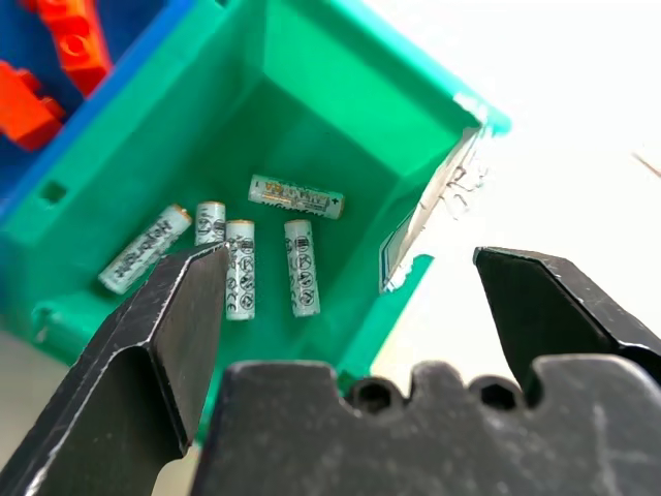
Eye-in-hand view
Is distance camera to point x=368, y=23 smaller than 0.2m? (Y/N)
Y

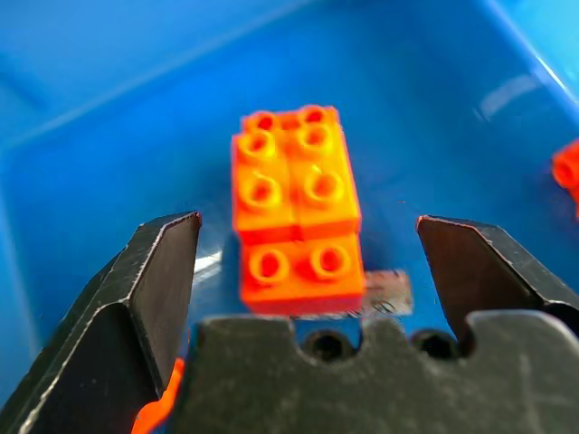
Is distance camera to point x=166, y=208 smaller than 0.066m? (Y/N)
N

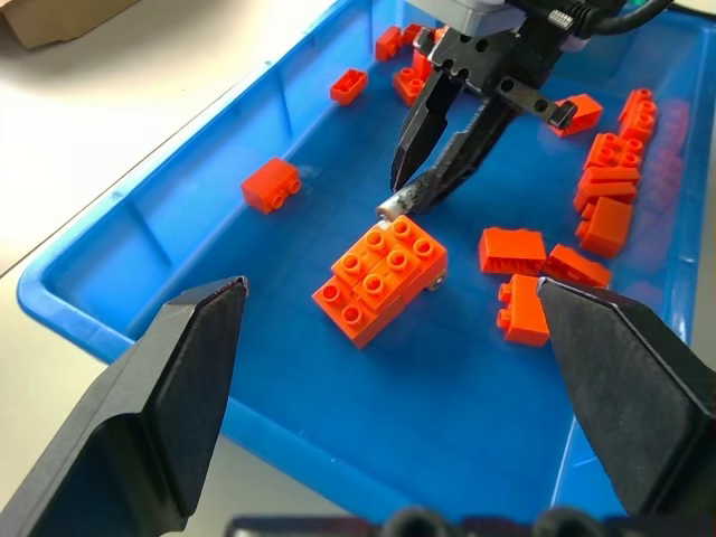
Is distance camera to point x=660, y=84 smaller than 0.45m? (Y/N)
Y

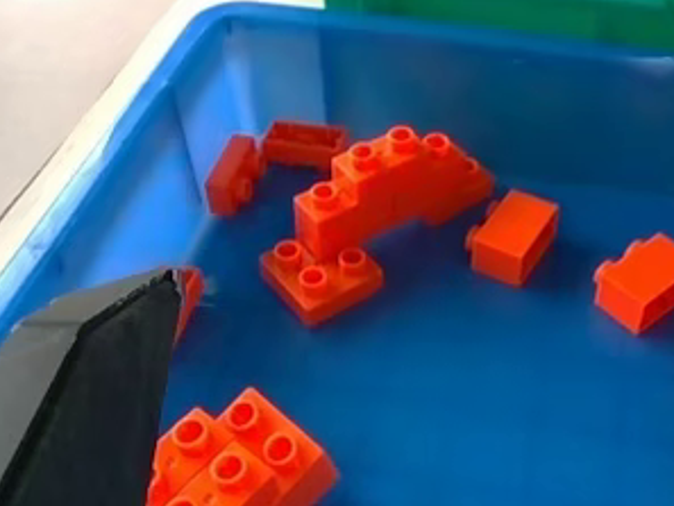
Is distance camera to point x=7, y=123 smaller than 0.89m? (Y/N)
Y

